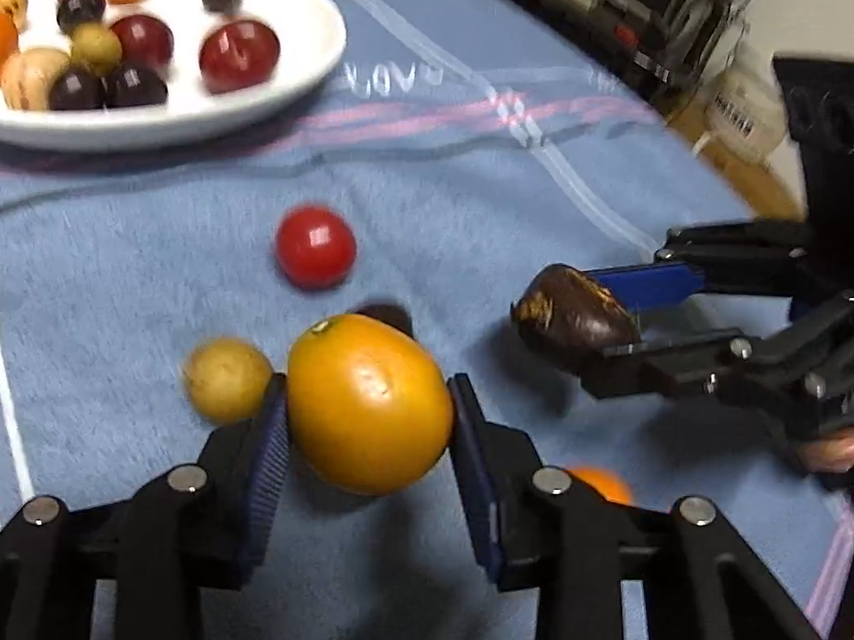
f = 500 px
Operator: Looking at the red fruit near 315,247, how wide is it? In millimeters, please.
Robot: 29 mm wide.
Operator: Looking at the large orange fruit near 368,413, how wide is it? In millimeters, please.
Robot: 36 mm wide.
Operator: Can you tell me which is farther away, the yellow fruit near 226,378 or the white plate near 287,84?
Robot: The white plate lies farther out.
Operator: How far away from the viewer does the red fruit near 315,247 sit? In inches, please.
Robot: 6.7 in, roughly.
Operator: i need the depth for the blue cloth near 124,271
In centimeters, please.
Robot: Roughly 16.3 cm.
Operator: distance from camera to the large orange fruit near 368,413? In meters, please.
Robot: Estimated at 0.097 m.
